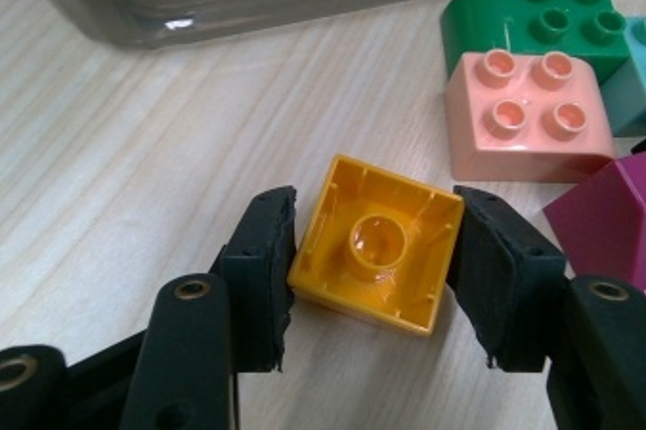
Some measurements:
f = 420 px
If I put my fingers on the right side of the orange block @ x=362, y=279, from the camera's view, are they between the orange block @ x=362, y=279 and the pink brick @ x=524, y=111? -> yes
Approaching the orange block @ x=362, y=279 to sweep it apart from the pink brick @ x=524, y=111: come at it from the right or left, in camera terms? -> right
